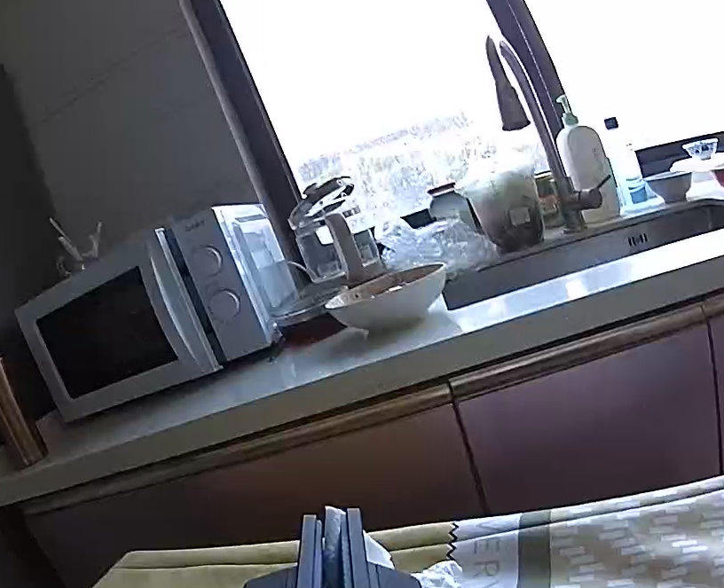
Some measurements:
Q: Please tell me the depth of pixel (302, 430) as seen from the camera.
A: 65 cm
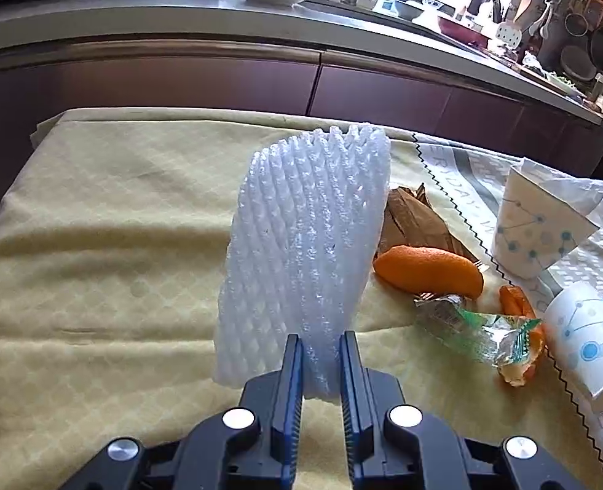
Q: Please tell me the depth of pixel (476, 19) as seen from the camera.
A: 134 cm
